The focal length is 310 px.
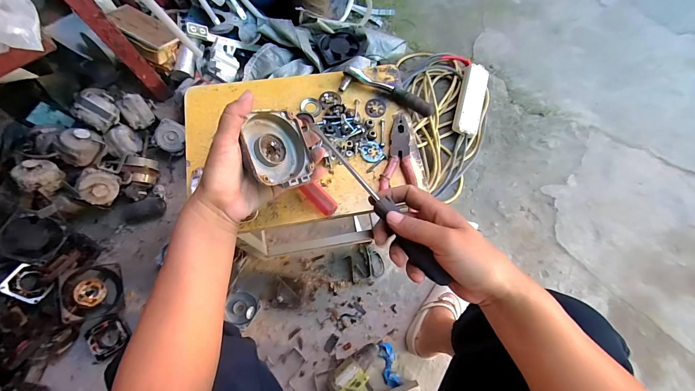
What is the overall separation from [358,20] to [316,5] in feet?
0.750

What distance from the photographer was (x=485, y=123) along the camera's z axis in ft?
3.183

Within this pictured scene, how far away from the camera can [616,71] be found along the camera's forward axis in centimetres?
104.7

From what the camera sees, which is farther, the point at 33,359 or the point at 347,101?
the point at 33,359

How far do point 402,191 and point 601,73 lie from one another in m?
1.194

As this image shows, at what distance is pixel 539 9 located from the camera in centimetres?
110.4

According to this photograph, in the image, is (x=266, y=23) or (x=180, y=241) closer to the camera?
(x=180, y=241)

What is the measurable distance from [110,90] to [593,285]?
1.441 m

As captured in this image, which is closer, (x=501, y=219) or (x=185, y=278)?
(x=185, y=278)

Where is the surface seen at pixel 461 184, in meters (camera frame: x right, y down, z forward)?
(0.343, -0.032, 0.933)

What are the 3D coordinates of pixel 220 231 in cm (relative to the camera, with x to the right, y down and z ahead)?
(-13.0, 3.7, 31.7)

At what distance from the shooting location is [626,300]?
2.732ft

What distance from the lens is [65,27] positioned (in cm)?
80.2

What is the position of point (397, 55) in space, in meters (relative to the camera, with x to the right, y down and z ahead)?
(0.152, -0.424, 0.939)

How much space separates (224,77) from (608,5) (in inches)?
51.65

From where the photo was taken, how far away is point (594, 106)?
104.9 centimetres

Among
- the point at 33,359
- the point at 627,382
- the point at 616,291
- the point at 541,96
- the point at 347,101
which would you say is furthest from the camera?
the point at 541,96

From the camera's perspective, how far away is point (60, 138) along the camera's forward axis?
28.37 inches

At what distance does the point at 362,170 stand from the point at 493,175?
25.54 inches

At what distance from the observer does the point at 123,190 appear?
79.2 centimetres

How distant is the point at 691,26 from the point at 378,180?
1.503m

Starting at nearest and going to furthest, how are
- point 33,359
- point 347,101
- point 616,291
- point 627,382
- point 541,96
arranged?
point 627,382
point 347,101
point 33,359
point 616,291
point 541,96

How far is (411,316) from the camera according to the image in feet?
2.654
